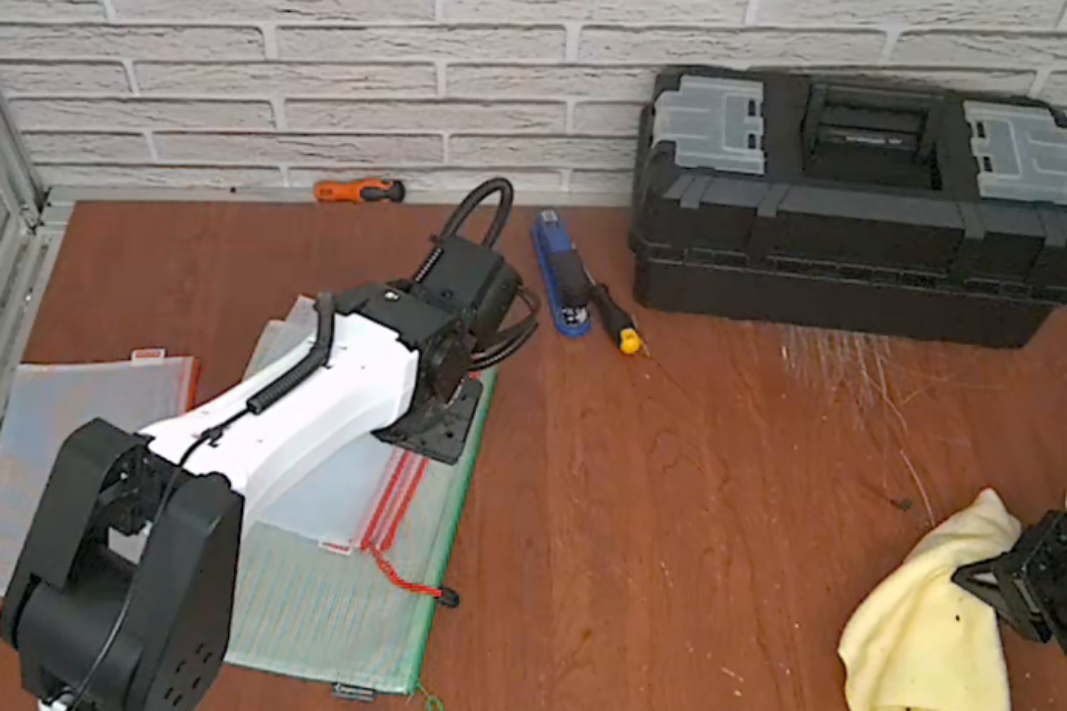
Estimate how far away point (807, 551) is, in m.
0.971
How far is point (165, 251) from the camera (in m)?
1.184
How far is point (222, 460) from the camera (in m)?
0.537
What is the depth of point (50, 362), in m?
1.087
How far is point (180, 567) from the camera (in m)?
0.501
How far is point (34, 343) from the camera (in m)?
1.117
